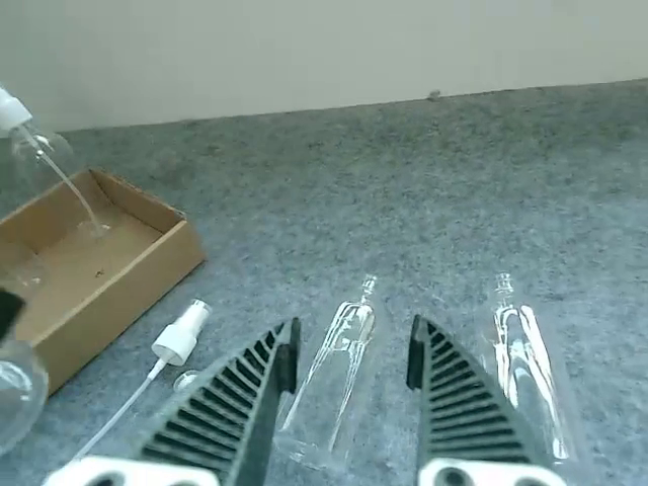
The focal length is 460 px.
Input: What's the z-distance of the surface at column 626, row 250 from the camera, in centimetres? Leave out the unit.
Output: 29.5
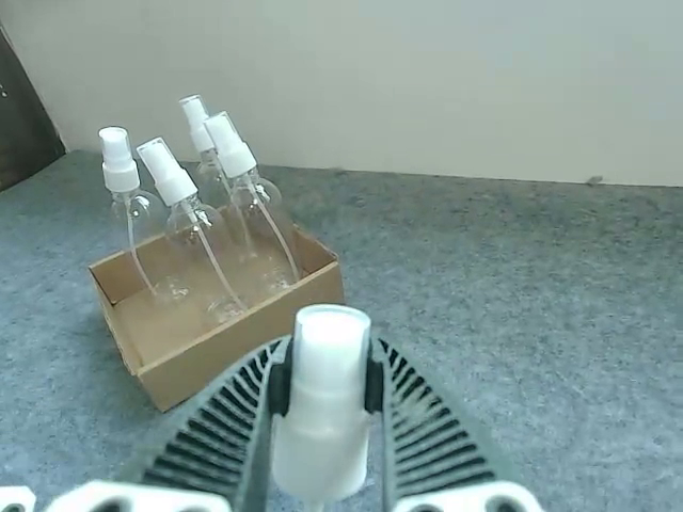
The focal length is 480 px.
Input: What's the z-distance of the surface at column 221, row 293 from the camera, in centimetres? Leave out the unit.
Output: 40.2
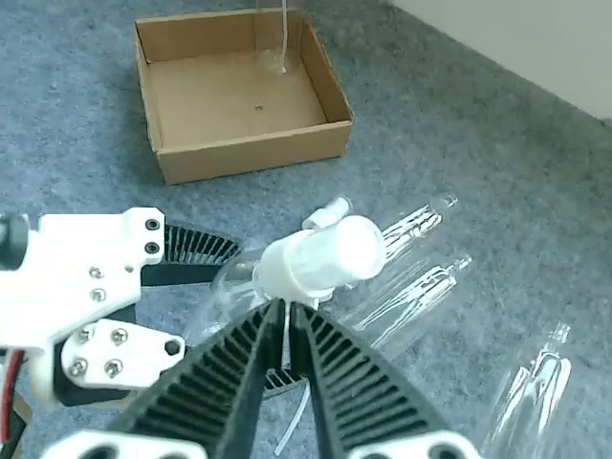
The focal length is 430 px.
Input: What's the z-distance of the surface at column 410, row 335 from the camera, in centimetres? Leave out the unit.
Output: 30.6
